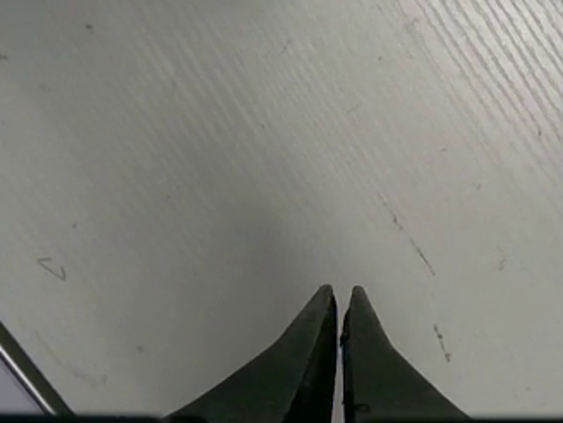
Depth to the point at (x=460, y=284), please. The camera is 25.3 cm from the point at (x=460, y=284).
Is the point at (x=84, y=318) in excess of 12 cm from the lens? True or false? true
For this image, determine the depth of the point at (x=90, y=79). Approximately 26.2 cm.
